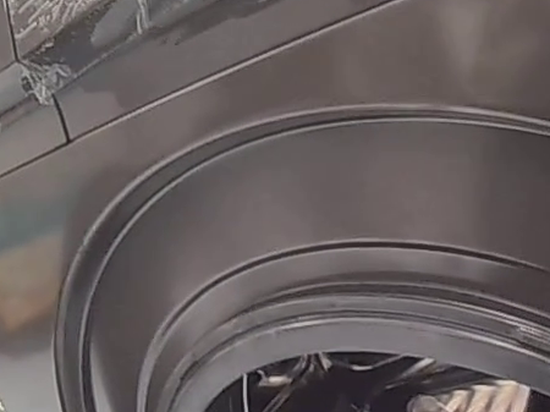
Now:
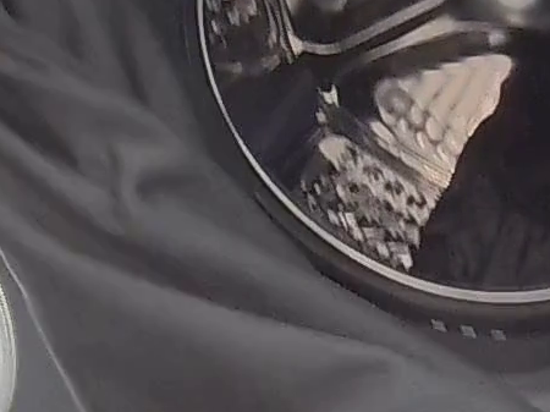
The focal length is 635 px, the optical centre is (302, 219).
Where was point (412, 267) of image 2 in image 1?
out of view
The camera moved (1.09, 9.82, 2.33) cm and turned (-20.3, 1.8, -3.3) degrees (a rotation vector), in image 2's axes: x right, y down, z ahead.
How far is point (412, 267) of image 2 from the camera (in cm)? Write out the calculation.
In image 1: out of view, so can't triangulate
Depth: about 57.0 cm
